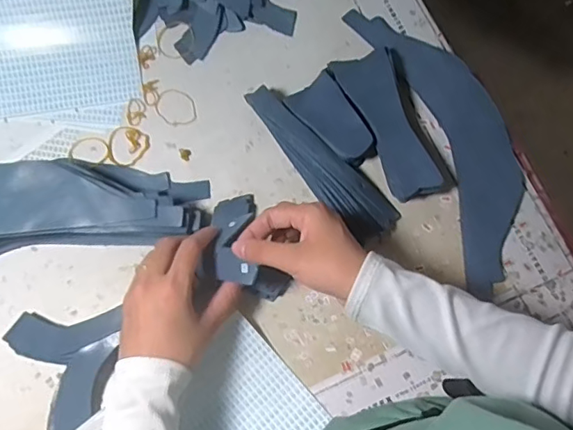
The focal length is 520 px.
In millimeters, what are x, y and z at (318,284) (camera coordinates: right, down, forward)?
(24, 51, 384)

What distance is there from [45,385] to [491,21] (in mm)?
1566

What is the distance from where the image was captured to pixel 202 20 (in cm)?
55.3

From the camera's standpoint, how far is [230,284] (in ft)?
1.43

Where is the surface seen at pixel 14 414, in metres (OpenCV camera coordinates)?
(-0.230, 0.169, 0.456)

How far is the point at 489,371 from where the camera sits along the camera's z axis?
0.35 meters

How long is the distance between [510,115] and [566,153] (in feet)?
0.64

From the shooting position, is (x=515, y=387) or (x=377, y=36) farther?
(x=377, y=36)

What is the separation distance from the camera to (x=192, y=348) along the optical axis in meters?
0.40

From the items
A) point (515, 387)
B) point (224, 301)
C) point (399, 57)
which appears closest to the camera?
point (515, 387)

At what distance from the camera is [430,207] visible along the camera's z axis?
19.56 inches

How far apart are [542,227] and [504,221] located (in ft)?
0.13

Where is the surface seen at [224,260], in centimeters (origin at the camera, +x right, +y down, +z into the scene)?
(-5.1, 3.8, 43.6)

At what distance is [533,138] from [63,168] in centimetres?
140.6

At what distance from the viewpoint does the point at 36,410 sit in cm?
45.5

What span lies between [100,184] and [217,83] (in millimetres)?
163

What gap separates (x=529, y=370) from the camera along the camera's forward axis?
1.128ft

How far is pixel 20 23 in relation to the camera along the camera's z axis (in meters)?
0.53

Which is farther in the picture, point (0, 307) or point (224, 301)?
point (0, 307)

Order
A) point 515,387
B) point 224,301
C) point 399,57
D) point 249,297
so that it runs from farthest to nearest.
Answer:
1. point 399,57
2. point 249,297
3. point 224,301
4. point 515,387

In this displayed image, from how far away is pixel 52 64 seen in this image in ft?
1.76

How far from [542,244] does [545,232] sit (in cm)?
1.2

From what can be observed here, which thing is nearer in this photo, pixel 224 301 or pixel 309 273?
pixel 309 273
